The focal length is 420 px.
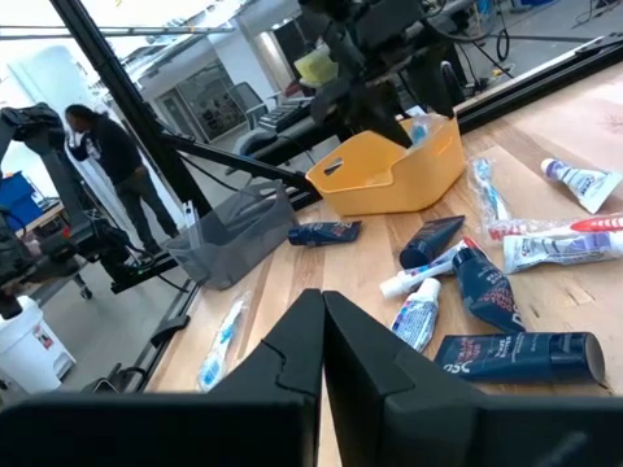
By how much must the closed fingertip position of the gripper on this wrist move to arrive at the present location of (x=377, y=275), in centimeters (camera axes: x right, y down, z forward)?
(6.8, 2.7, 35.7)

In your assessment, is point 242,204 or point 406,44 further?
point 242,204

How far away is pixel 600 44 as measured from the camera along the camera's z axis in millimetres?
709

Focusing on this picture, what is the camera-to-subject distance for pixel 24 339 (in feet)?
7.529

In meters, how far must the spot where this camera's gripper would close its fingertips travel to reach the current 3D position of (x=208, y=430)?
0.077

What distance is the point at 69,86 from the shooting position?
140.52 inches

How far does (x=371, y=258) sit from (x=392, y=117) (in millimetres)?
162

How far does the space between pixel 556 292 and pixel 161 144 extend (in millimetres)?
651

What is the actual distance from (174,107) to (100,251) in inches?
161.66

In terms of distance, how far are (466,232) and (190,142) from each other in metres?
0.522

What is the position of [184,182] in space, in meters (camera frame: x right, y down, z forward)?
(-0.239, -0.096, 0.777)

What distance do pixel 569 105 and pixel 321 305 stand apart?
0.655 meters

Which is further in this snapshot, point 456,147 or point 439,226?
point 456,147

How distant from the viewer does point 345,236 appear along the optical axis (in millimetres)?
568

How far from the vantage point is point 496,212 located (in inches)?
17.94

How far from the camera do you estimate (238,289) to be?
2.019ft

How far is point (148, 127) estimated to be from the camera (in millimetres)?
731

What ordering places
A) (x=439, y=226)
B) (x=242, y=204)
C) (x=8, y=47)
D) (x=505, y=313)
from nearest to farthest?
(x=505, y=313) → (x=439, y=226) → (x=242, y=204) → (x=8, y=47)

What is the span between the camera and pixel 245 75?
463.5 centimetres

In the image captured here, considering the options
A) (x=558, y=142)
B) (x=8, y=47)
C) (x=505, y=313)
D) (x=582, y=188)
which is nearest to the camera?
(x=505, y=313)

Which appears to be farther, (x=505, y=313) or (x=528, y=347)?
(x=505, y=313)

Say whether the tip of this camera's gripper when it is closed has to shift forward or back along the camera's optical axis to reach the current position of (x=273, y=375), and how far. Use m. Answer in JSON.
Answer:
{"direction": "back", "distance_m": 0.048}

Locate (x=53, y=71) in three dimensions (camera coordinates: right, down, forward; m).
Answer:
(-2.250, -1.412, 3.502)

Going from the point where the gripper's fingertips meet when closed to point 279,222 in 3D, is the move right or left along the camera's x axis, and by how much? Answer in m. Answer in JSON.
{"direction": "left", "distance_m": 0.056}

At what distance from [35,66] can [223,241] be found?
3775 mm

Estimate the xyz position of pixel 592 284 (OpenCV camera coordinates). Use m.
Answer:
(0.201, 0.037, 0.315)

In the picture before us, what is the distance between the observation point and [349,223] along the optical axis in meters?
0.587
